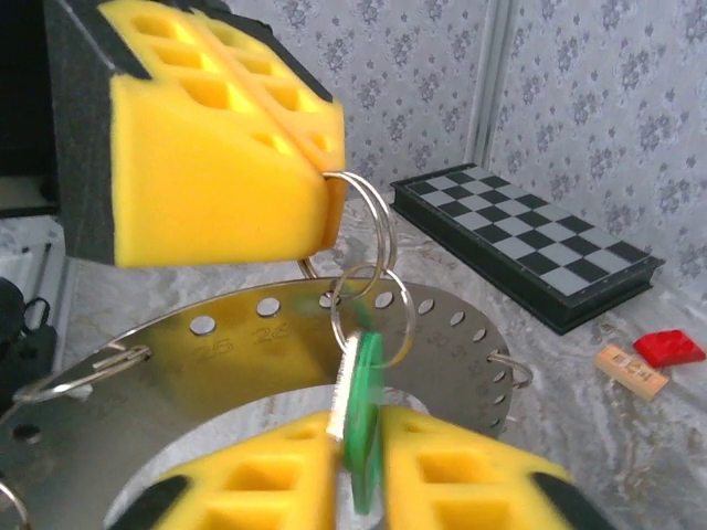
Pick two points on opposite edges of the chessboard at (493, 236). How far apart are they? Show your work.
Real size: about 36.6 cm
Edge pixels: (392, 185), (620, 302)
Size in the image = sqrt((620 - 392)^2 + (302 - 185)^2) = 256 px
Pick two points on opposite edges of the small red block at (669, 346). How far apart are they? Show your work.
Real size: about 3.7 cm
Edge pixels: (667, 330), (672, 365)
Size in the image = sqrt((672 - 667)^2 + (365 - 330)^2) = 35 px
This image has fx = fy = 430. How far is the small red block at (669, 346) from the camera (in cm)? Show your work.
Distance from the camera = focal length * real size / size in the image = 430 * 3.7 / 35 = 45.5 cm
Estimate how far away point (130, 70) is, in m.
0.070
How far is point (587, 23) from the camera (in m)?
0.611
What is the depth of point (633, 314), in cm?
51.6
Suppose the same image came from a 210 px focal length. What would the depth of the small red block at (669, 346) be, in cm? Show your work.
Distance from the camera = focal length * real size / size in the image = 210 * 3.7 / 35 = 22.2 cm
